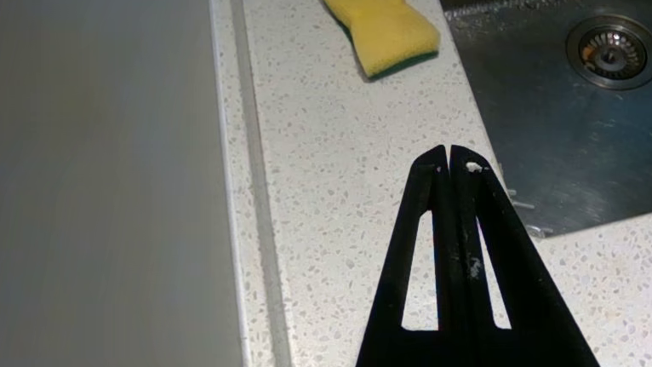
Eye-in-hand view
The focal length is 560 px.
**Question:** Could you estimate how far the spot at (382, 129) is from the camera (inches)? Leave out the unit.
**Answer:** 15.1

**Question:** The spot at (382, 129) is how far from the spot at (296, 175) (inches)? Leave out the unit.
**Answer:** 2.6

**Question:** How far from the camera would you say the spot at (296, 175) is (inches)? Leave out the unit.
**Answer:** 14.8

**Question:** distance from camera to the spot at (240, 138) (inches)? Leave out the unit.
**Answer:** 13.6

